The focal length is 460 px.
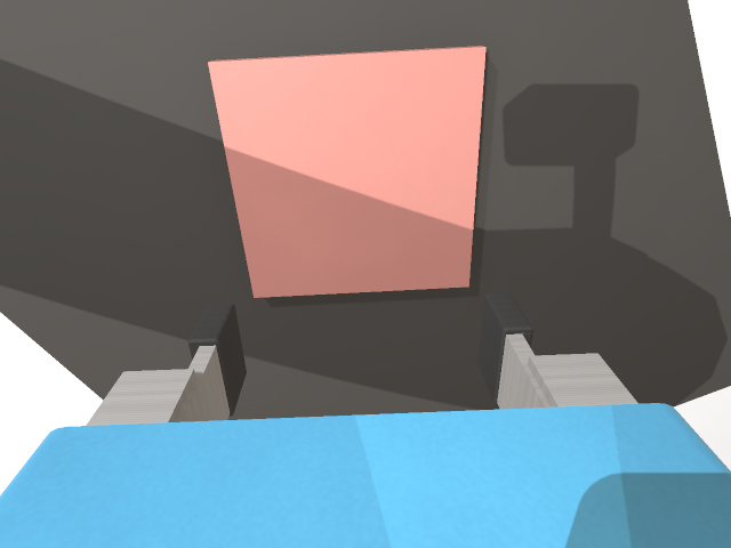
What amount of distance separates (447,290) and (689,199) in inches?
4.29

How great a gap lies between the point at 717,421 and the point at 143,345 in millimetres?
316

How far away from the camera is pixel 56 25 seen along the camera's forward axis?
0.526 ft

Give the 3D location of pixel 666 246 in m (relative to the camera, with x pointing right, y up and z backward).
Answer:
(0.135, 0.013, -0.207)

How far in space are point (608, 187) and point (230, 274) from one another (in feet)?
0.552

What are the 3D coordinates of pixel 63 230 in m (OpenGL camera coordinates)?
(-0.130, 0.019, -0.198)

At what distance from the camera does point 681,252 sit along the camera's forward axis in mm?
209

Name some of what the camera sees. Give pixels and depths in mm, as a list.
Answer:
- tile (353, 167): 179 mm

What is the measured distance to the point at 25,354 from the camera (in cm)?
23.0

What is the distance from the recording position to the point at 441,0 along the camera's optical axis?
0.521 ft

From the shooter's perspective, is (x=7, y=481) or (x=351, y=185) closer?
(x=351, y=185)

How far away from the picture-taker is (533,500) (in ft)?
0.163

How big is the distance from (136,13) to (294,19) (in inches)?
2.14

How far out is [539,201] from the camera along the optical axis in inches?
7.69

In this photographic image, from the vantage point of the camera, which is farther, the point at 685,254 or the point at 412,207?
the point at 685,254

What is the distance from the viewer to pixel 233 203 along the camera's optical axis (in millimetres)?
193

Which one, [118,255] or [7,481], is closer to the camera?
[118,255]

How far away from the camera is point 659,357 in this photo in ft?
0.781
